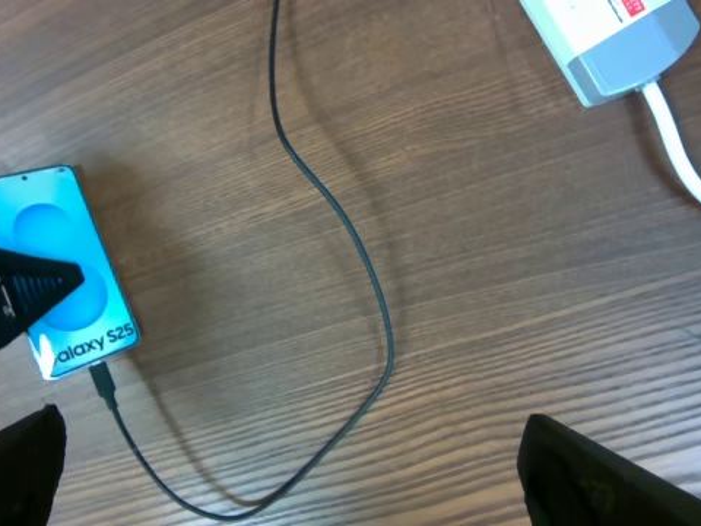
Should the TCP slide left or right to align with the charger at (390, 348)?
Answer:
right
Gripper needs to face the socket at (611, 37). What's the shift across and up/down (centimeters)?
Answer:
18.0 to the right / 7.6 up
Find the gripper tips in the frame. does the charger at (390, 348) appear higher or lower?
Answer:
higher
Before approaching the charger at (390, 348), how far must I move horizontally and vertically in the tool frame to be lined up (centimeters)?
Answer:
6.6 to the right / 11.7 down
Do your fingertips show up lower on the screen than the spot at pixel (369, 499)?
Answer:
no
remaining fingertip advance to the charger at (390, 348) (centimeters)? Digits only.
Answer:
19.8
